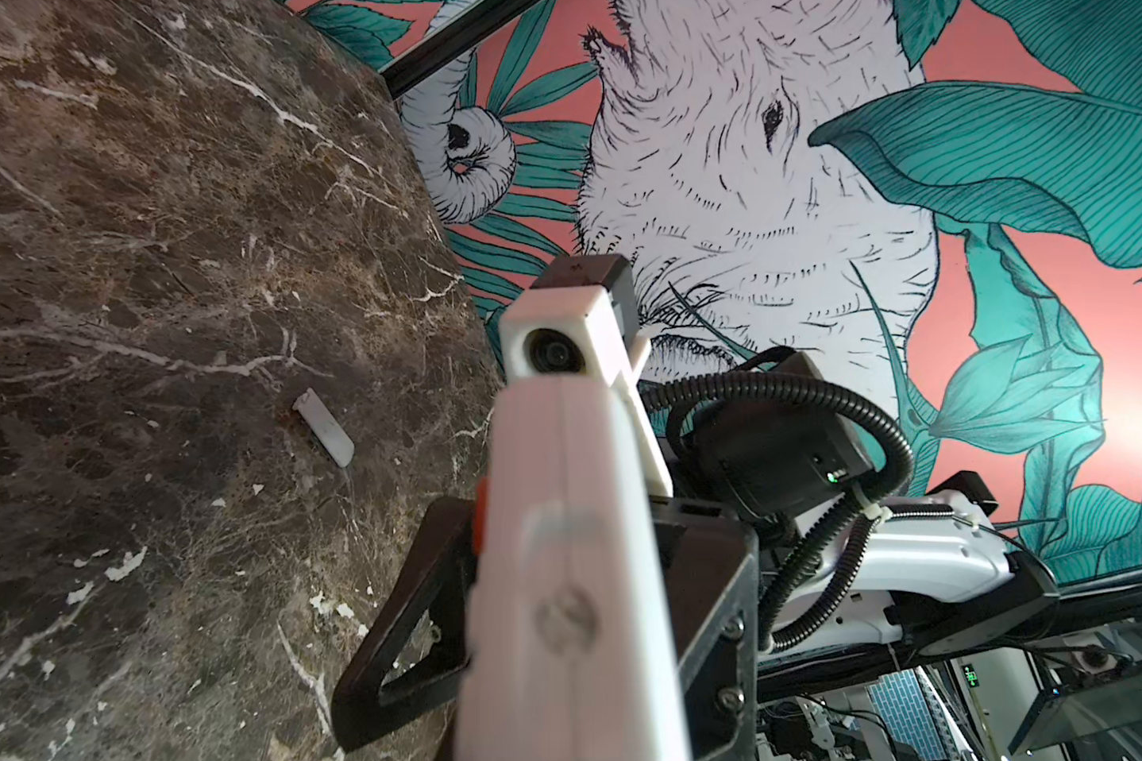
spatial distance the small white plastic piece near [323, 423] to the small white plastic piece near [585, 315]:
32.4cm.
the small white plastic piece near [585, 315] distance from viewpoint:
15.1cm.
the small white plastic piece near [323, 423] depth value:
41.1cm.
